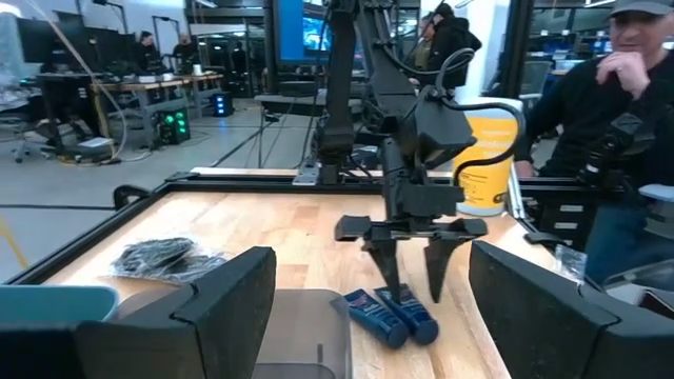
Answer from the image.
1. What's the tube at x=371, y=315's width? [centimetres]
Around 2.9 centimetres, I'd say.
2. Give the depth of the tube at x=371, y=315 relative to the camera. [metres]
Depth: 0.362 metres.
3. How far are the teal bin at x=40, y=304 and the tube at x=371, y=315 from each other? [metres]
Looks like 0.316 metres.
